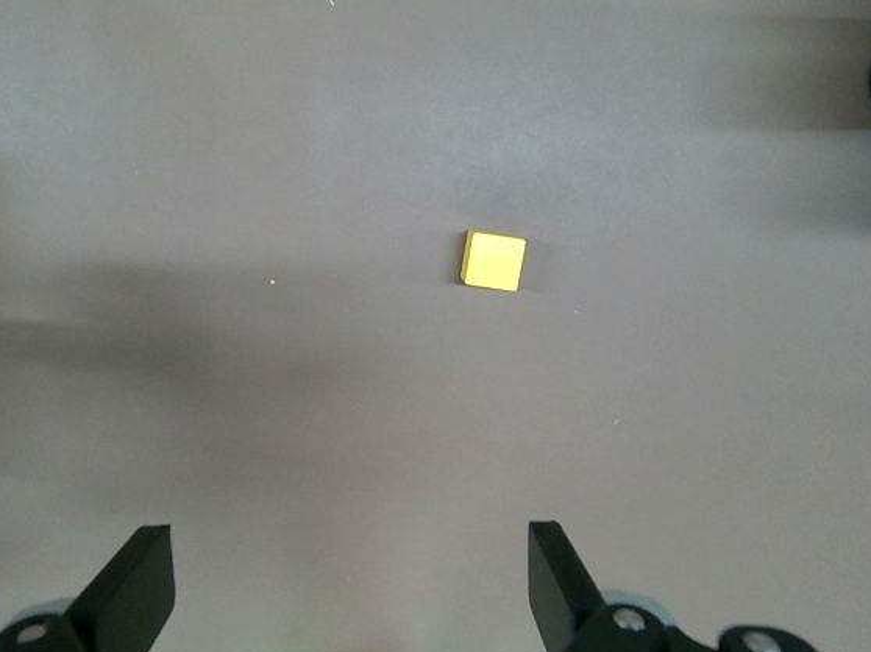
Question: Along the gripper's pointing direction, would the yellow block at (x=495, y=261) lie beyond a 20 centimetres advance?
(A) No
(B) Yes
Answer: (B) Yes

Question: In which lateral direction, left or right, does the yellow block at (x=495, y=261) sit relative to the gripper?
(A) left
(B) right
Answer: (B) right

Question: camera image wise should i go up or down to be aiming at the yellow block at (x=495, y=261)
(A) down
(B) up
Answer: (B) up

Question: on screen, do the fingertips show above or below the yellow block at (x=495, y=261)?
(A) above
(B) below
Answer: (B) below

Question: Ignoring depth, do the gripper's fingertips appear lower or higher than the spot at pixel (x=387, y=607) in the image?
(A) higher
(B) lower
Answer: (A) higher

